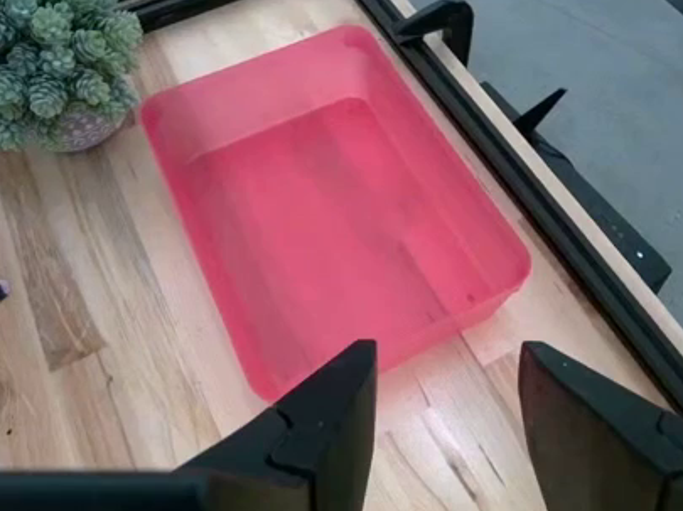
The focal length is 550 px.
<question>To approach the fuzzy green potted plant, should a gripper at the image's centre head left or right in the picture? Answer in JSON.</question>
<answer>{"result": "left"}</answer>
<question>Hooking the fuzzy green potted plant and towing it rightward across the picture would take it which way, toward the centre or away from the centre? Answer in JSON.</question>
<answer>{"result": "toward the centre"}</answer>
